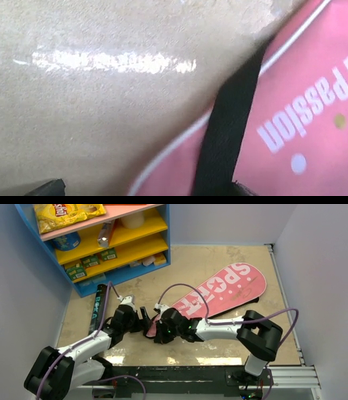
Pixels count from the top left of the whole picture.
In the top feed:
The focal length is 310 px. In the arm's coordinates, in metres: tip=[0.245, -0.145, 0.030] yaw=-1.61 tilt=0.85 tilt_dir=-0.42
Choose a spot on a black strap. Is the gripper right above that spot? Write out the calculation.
Black strap: pixel (214, 183)
Spot straight below the gripper: (145, 188)
Error right in the image: about 0.035 m
Error up in the image: about 0.001 m
Image right, in the arm's axes = (cos(yaw), sin(yaw)) = (cos(-1.61), sin(-1.61)) = (-0.039, -0.999)
Image up, in the arm's axes = (-sin(yaw), cos(yaw)) = (0.999, -0.039)
Move = error right * image right + error up * image up = 0.035 * (-0.039, -0.999) + 0.001 * (0.999, -0.039) = (0.000, -0.035) m
New position = tip + move = (0.245, -0.145) + (0.000, -0.035) = (0.245, -0.180) m
Length of the move = sqrt(0.000^2 + (-0.035)^2) = 0.035 m
Lined up (within 0.02 m)? 0.035 >= 0.02, so no
